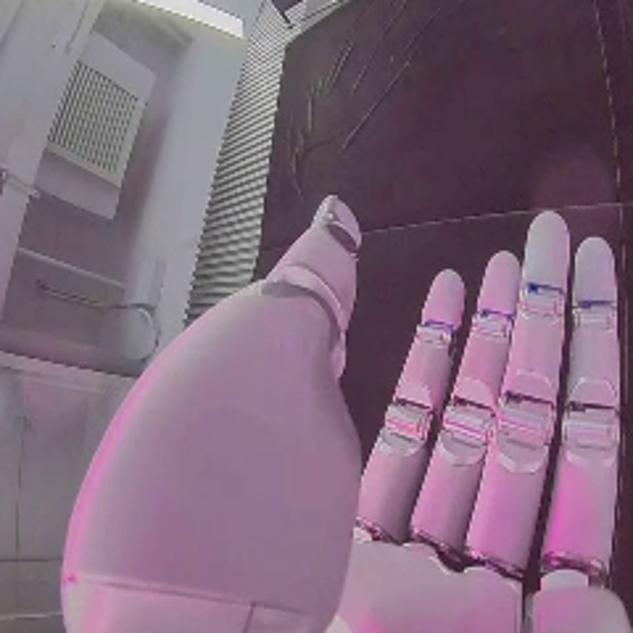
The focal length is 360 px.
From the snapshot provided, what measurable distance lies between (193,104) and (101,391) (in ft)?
4.685

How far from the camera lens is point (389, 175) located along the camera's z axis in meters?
0.871

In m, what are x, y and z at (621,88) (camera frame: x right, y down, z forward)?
(0.591, -0.368, 0.496)

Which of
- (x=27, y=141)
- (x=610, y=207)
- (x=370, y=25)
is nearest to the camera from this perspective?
(x=610, y=207)

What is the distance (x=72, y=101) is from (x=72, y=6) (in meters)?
0.434

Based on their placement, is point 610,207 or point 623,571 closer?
point 623,571

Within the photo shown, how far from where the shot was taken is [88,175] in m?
1.753

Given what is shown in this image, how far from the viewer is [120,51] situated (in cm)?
177.5

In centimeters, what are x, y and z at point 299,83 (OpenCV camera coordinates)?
(-6.8, -68.9, 122.3)

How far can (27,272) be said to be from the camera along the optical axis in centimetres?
159.0

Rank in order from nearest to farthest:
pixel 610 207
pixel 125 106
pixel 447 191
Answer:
pixel 610 207 < pixel 447 191 < pixel 125 106

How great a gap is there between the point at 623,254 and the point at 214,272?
4.669 feet

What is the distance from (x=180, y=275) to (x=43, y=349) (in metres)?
0.864

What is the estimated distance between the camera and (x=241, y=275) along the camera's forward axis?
134.8 centimetres

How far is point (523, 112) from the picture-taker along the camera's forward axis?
2.110 feet

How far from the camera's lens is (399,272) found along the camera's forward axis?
801mm

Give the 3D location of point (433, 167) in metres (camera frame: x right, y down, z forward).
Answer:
(0.271, -0.281, 0.783)

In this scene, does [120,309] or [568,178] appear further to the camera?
[120,309]

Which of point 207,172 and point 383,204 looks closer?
point 383,204

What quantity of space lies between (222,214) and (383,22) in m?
0.926

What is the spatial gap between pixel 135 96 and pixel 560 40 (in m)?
2.153

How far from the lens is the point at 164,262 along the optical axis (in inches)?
71.46

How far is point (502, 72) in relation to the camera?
0.684 m
